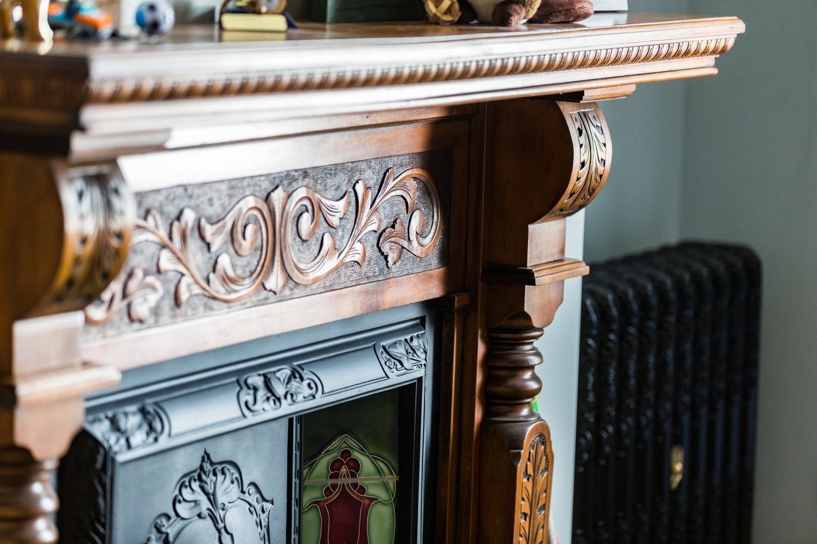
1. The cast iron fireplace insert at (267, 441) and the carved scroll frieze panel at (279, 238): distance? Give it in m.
About 0.43 meters
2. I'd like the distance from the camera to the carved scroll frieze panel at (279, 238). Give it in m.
About 2.77 meters
